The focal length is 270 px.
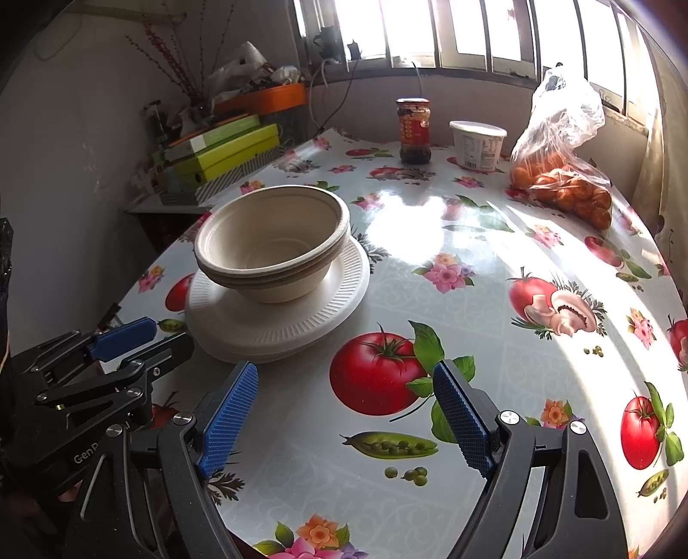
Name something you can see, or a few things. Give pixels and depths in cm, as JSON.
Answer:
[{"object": "bowls", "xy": [273, 245], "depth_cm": 25.7}]

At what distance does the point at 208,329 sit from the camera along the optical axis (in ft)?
0.650

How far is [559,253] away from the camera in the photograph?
238 millimetres

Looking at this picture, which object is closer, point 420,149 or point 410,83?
point 420,149

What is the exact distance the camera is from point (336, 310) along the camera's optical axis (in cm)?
20.2

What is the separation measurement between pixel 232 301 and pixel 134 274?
1.070 meters

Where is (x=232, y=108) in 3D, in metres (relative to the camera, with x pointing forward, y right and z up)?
(0.612, -0.340, 0.563)

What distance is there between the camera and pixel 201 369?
200 millimetres

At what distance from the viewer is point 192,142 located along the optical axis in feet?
1.544

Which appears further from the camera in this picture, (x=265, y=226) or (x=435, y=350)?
(x=265, y=226)

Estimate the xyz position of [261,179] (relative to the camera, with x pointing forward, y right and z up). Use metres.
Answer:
(0.481, -0.165, 0.227)

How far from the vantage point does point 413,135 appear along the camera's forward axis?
434mm

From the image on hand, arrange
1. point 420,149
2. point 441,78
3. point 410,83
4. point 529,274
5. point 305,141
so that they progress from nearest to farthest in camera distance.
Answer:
1. point 529,274
2. point 420,149
3. point 441,78
4. point 410,83
5. point 305,141

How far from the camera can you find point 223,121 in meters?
0.556

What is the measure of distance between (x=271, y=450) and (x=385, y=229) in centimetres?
26.0

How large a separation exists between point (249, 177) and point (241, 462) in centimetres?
62.8

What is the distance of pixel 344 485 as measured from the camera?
126 millimetres

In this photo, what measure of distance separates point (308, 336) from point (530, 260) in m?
0.245
